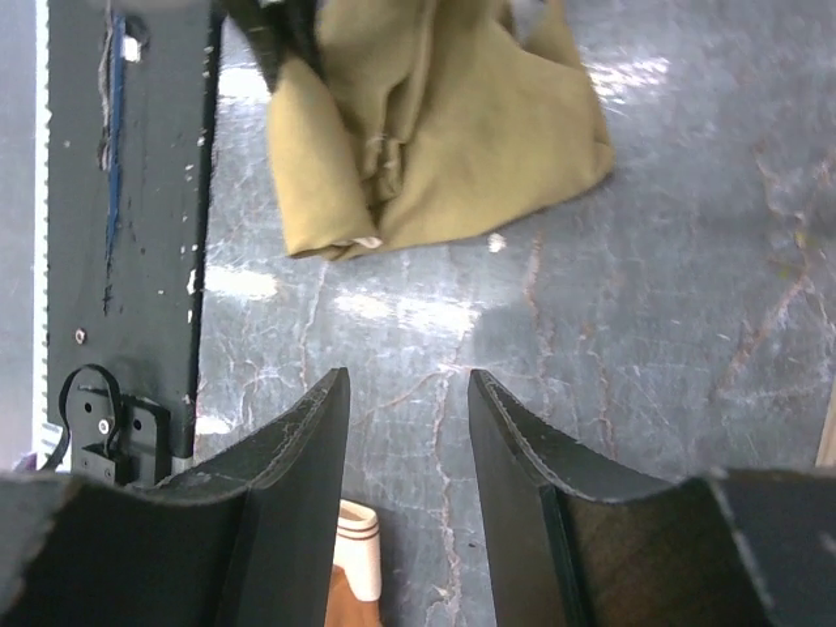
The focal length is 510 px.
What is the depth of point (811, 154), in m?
0.164
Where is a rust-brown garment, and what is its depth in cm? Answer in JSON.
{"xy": [341, 608], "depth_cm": 23.1}
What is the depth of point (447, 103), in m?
0.198
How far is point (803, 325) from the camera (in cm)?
16.9
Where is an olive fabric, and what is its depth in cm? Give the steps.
Position in the image: (448, 129)
Endpoints: (268, 142), (591, 86)
Span in the image = √((591 − 268)² + (142 − 86)²) = 328 px
Real span ≈ 12.2 cm
Distance = focal length × real span / span in the image = 510 × 12.2 / 328 = 19.0 cm
